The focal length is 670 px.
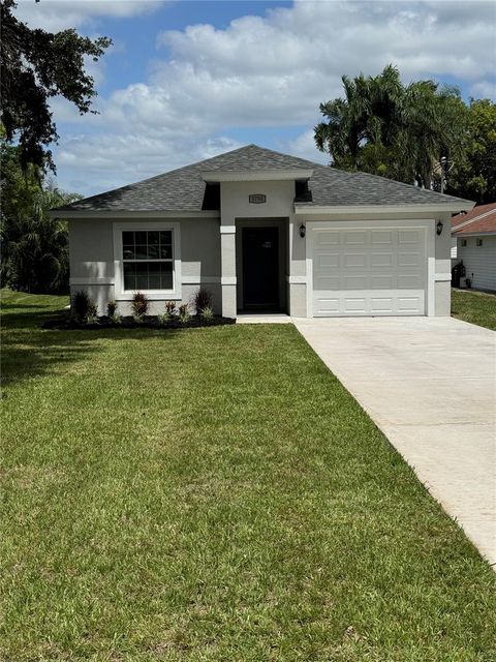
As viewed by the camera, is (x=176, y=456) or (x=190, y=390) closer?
(x=176, y=456)

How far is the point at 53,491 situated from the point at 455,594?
9.47ft

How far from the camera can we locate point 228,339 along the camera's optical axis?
513 inches

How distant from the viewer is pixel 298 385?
332 inches

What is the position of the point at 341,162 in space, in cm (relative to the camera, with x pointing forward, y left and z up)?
(4353, -607, 1090)

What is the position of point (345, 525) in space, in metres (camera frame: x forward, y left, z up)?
(4.22, -0.62, -1.23)

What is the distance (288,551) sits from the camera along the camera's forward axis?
387 centimetres

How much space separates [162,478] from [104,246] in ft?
42.4

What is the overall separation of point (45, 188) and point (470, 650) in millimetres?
35782

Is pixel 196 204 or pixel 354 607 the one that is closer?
pixel 354 607

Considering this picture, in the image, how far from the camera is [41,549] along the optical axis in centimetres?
394

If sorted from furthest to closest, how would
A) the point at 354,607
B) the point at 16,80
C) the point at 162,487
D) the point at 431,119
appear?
the point at 431,119
the point at 16,80
the point at 162,487
the point at 354,607

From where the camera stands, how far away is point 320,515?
14.4 ft

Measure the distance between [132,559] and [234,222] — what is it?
13.2 meters

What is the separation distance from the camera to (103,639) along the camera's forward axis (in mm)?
3062

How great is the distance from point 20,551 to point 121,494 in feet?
3.22

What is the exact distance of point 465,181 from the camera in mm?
50938

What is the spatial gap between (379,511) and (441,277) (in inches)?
523

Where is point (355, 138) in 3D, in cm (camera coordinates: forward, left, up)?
(4275, -689, 1229)

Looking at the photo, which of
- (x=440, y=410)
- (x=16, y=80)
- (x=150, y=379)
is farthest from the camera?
(x=16, y=80)

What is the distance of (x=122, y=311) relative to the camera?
1739 cm

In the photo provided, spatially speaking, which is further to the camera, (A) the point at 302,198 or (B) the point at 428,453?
(A) the point at 302,198

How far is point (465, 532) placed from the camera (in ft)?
13.6
